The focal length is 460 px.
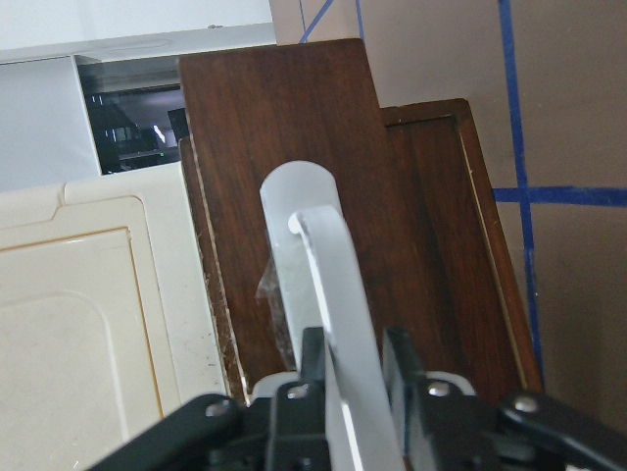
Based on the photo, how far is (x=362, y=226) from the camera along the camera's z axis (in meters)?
0.192

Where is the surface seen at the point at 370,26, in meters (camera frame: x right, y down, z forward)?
(0.050, -0.211, 0.465)

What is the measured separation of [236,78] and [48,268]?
17.8cm

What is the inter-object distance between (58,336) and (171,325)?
0.214 ft

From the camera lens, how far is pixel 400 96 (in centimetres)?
43.4

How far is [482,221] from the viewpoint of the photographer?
319 millimetres

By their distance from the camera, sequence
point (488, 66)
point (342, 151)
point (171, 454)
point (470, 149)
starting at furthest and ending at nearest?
point (470, 149)
point (488, 66)
point (342, 151)
point (171, 454)

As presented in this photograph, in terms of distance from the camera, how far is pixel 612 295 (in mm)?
243

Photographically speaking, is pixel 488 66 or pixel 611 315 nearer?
pixel 611 315

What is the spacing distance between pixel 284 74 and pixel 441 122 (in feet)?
0.555

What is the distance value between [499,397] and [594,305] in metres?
0.092

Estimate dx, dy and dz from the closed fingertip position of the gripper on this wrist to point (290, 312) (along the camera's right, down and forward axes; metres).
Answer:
(-0.022, -0.011, 0.003)

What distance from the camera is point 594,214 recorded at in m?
0.243

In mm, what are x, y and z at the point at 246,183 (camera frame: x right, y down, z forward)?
(-30, -20, 182)

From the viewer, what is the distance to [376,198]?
19.3 centimetres

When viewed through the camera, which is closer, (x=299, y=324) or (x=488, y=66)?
(x=299, y=324)

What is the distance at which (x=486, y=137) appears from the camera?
1.046 feet

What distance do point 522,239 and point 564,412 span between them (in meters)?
0.222

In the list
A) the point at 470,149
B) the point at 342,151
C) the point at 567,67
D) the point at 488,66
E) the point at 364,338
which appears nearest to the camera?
the point at 364,338

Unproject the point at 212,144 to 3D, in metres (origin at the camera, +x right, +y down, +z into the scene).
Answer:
(-0.043, -0.035, 0.181)

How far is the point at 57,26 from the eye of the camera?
5.803 ft

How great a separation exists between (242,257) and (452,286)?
178 millimetres

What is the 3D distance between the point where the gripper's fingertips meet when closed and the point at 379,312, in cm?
3.8

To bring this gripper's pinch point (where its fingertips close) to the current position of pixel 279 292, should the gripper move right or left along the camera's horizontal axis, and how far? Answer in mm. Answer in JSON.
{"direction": "left", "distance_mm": 27}

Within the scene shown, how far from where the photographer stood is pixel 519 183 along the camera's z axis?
0.968 ft

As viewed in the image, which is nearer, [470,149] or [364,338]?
[364,338]

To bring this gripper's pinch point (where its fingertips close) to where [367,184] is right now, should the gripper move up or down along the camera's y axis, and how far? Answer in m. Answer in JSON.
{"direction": "up", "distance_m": 0.059}
